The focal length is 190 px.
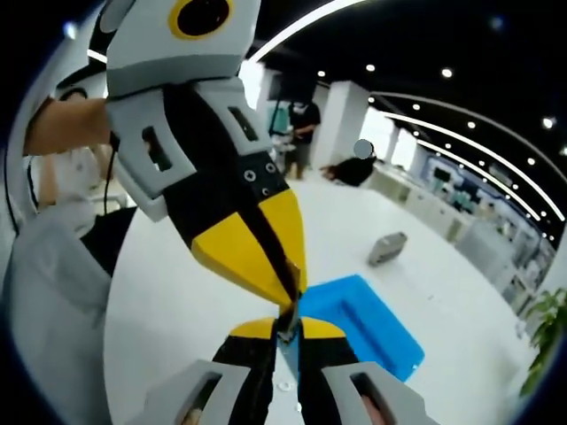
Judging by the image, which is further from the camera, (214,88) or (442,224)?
(442,224)

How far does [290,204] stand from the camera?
86 millimetres

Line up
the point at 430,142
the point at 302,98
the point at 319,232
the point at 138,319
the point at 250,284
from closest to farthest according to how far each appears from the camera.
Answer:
the point at 250,284 → the point at 138,319 → the point at 319,232 → the point at 302,98 → the point at 430,142

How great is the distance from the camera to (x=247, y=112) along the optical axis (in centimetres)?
8.8

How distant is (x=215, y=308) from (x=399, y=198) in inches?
125.31

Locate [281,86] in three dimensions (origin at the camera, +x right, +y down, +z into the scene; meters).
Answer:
(-0.049, -1.288, 1.406)

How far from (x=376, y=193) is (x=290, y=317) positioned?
108.7cm

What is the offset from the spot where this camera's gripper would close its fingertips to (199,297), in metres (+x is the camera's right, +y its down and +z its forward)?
(-0.128, 0.044, 0.106)

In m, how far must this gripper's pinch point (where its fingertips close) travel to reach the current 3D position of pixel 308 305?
0.129

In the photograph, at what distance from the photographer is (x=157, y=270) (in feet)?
0.799

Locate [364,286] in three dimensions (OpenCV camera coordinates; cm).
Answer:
(11.7, 9.4, 25.2)

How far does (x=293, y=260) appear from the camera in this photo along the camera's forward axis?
3.17 inches

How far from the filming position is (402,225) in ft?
2.207

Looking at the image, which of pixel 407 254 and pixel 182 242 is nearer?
pixel 182 242

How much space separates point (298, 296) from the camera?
81 mm

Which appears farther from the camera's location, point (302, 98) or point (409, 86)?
point (409, 86)

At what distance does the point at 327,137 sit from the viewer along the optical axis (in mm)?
3573

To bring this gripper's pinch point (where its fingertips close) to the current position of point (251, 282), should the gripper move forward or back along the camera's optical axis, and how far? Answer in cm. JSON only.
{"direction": "back", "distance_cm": 5.6}

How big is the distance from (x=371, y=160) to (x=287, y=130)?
86.6 centimetres

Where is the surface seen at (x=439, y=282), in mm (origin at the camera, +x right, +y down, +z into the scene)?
(435, 168, 378)

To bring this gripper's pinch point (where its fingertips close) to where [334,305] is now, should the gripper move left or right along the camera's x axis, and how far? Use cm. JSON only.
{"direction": "right", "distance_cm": 7.2}

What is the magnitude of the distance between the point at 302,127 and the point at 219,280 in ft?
7.334

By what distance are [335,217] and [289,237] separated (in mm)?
516

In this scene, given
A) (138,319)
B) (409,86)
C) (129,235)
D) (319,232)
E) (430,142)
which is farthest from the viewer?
(430,142)

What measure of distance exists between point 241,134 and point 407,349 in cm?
29.0

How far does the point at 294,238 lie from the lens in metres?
0.083

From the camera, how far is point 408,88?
234.0 cm
